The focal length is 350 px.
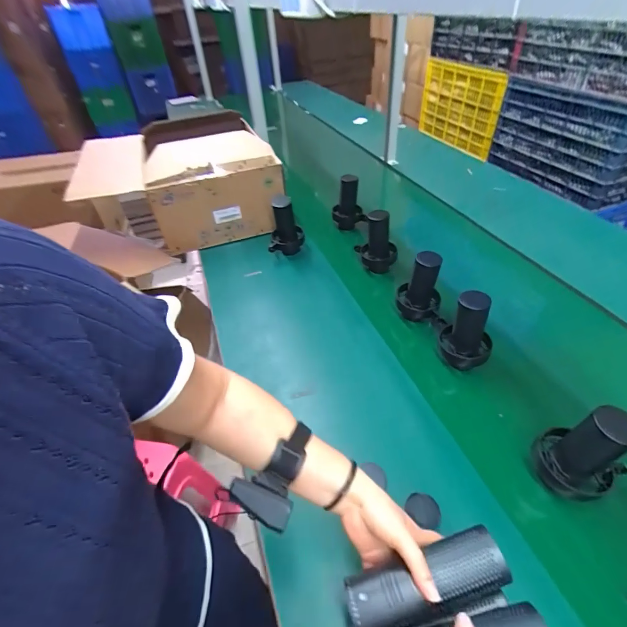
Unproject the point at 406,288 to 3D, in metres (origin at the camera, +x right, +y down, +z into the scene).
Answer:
(0.223, -0.062, 0.833)

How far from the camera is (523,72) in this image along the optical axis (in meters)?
1.663

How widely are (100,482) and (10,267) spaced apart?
4.74 inches

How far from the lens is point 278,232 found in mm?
1001

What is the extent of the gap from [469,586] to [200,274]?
2168 millimetres

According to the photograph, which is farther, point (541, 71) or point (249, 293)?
point (541, 71)

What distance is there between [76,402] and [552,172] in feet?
6.662

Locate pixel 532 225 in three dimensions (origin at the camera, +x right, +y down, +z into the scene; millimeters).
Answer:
(892, -360, 1417)

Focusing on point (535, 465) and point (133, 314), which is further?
point (535, 465)

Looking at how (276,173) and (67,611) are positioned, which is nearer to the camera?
(67,611)

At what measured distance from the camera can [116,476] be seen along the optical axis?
198 millimetres

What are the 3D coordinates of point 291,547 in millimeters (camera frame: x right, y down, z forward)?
(-37, 391, 583)

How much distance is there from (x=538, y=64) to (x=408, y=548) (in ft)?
6.818

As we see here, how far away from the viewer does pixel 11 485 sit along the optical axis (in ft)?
0.521

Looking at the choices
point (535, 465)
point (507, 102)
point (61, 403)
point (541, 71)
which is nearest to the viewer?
point (61, 403)

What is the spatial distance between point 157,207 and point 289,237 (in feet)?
1.263

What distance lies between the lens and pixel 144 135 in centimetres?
129.4

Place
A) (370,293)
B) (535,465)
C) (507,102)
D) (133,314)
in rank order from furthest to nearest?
1. (507,102)
2. (370,293)
3. (535,465)
4. (133,314)

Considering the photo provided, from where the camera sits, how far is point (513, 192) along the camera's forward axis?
54.43 inches

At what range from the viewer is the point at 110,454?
19.7 cm

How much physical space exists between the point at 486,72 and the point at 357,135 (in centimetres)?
75.8

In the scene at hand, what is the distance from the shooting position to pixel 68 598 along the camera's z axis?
175 mm

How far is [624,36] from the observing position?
1247 mm
